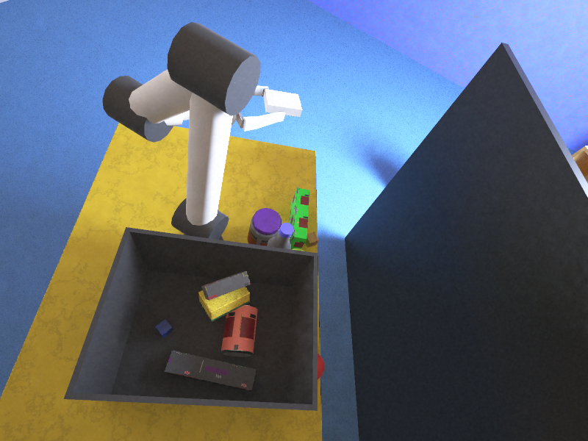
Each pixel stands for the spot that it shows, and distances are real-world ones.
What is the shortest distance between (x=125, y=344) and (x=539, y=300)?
2.914 ft

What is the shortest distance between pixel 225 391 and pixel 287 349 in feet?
0.56

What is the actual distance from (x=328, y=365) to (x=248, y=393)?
782 mm

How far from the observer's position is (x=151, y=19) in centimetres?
236.0

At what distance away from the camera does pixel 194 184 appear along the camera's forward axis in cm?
59.8

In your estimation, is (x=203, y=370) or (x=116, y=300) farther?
(x=203, y=370)

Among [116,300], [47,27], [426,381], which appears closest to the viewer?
[116,300]

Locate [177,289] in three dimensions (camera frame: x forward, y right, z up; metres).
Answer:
(0.802, -0.297, -0.177)

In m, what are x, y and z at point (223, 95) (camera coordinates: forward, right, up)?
(0.419, -0.095, 0.167)

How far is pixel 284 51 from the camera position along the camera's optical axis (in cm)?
254.1

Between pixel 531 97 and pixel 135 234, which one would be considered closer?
pixel 135 234

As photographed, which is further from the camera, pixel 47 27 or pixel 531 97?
pixel 47 27

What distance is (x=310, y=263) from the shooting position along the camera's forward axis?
0.71 m

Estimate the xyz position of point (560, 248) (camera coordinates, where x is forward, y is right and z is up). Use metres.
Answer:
(0.604, 0.512, -0.054)

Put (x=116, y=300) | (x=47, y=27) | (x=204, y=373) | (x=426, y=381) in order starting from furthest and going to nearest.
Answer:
(x=47, y=27), (x=426, y=381), (x=204, y=373), (x=116, y=300)

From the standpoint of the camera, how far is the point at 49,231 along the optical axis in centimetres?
143.5

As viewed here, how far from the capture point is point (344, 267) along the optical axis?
5.524 ft

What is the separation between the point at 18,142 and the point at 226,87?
1812 millimetres

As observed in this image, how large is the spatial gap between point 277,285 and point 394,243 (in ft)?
1.87

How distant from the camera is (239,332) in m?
0.71

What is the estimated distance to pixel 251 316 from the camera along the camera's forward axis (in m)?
0.74

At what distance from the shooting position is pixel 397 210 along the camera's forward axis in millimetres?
1235

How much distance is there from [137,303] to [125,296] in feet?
0.37
